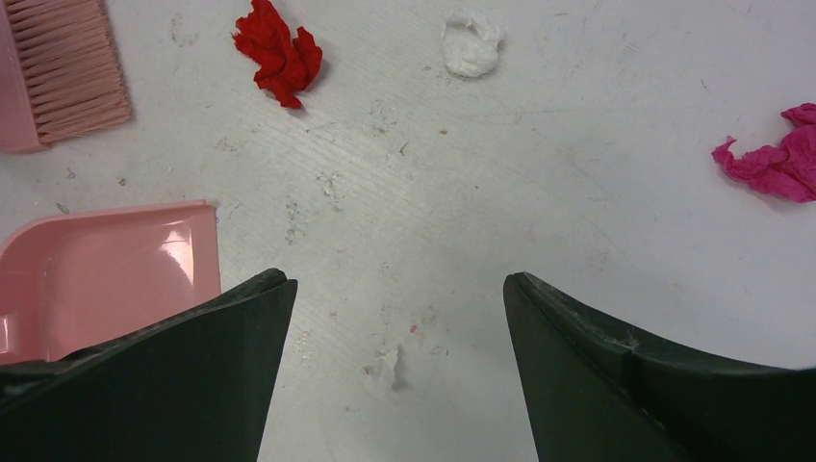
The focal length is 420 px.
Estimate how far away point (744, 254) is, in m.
0.27
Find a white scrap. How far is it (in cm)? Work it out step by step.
Location: (471, 34)
Edge pixels: (442, 36), (497, 48)
Size in pixels = sqrt((497 - 442)**2 + (48 - 36)**2) = 56 px
Actual size ~ 3.8 cm
Distance from the camera = focal length * actual size / size in pixels = 420 * 3.8 / 56 = 28.5 cm
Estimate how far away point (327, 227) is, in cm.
27.8
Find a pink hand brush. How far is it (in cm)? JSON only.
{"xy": [63, 96], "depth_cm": 28.5}
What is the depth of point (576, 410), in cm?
9.0
